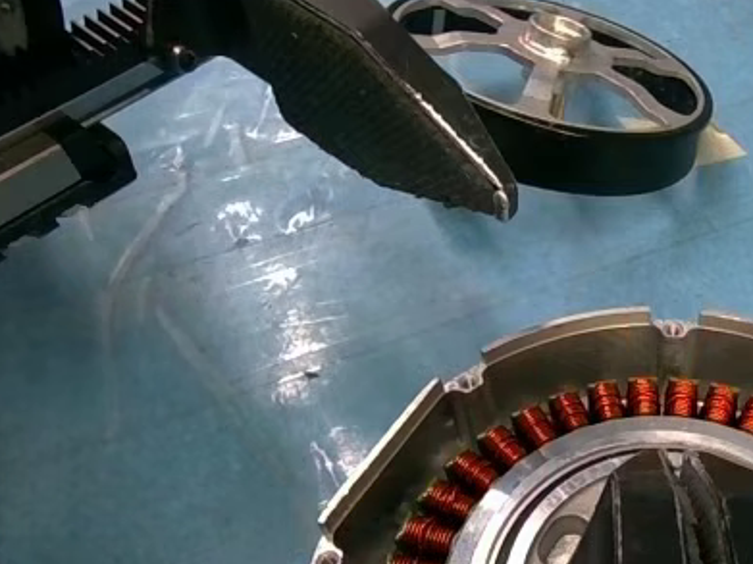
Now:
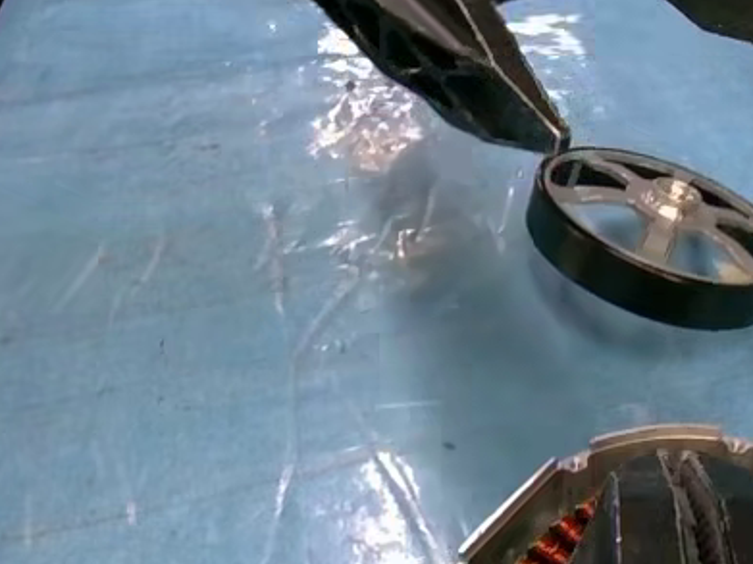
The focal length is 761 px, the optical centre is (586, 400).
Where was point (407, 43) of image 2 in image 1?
moved
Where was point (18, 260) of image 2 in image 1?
out of view
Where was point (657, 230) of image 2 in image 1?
[540, 75]
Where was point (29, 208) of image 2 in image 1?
out of view
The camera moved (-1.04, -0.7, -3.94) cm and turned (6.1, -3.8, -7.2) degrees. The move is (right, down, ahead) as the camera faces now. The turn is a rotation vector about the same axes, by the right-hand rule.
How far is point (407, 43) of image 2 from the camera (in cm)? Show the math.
Match in image 1: it moved, so can't triangulate
Estimated depth: about 16.0 cm
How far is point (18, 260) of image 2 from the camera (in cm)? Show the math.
Match in image 1: out of view, so can't triangulate
Estimated depth: about 24.3 cm
